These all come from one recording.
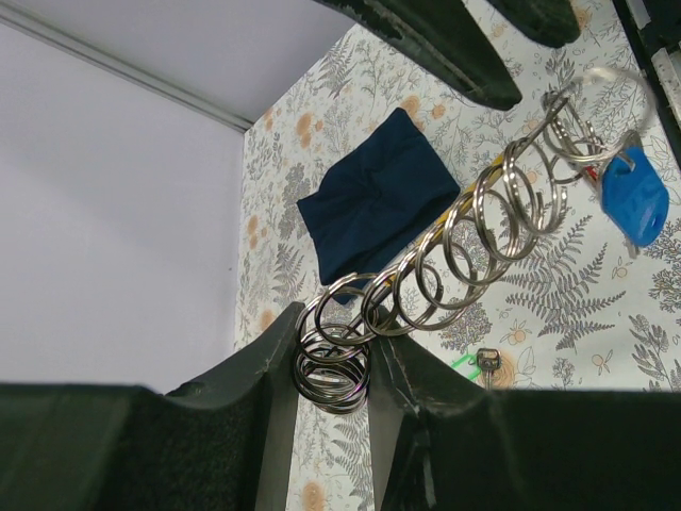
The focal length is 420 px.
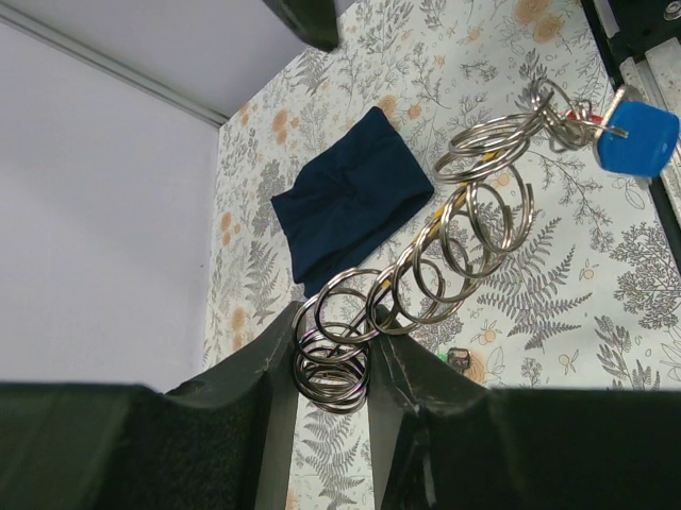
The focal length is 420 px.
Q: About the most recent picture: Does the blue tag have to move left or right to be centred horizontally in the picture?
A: Left
